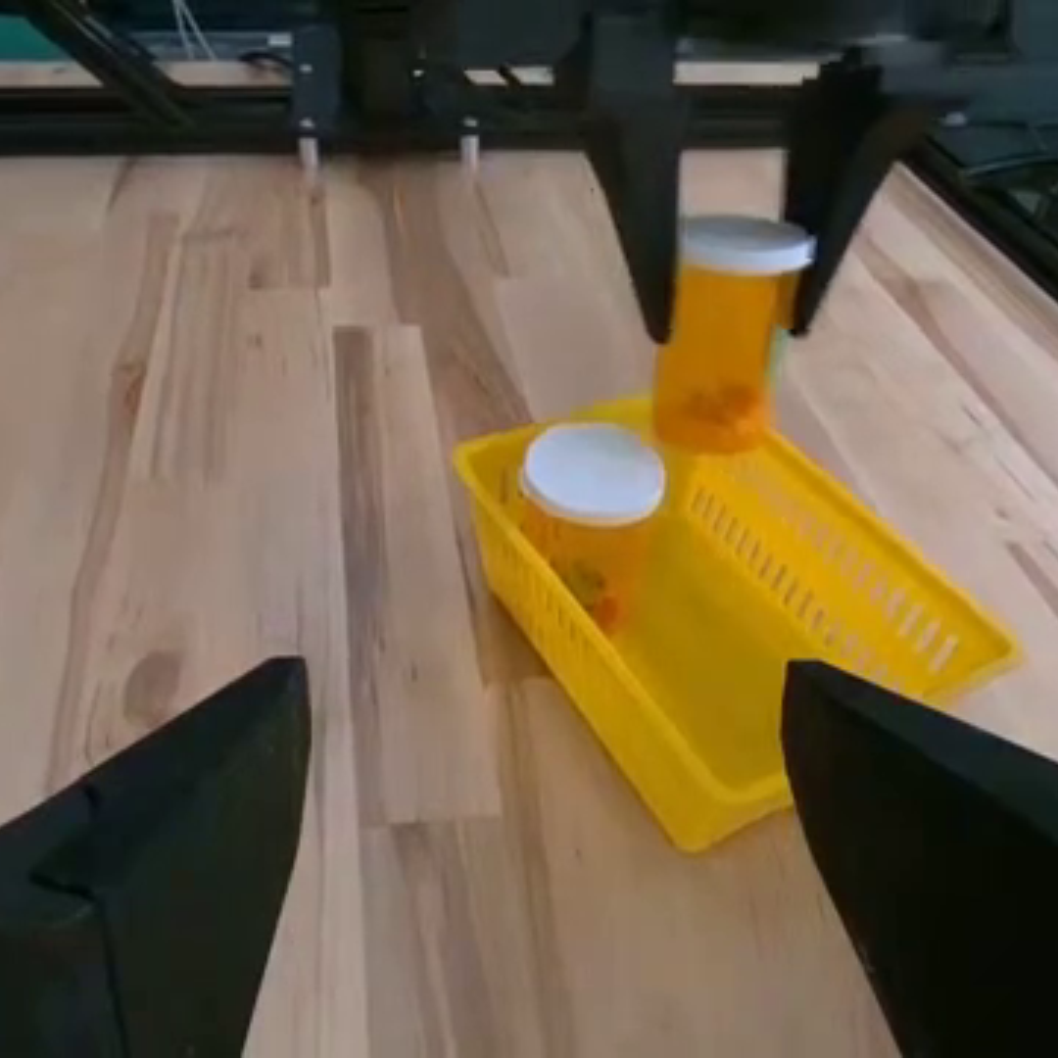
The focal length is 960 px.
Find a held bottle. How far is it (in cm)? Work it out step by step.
Location: (724, 333)
Opposite edges: (708, 450), (749, 218)
Size in the image = sqrt((749 - 708)^2 + (450 - 218)^2) = 236 px
True size: about 7.0 cm
Depth = focal length * true size / size in the image = 960 * 7.0 / 236 = 28.5 cm
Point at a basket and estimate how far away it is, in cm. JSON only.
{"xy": [712, 653], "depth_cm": 33.8}
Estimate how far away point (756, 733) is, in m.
0.314
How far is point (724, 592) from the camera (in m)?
0.360
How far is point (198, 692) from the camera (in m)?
0.317
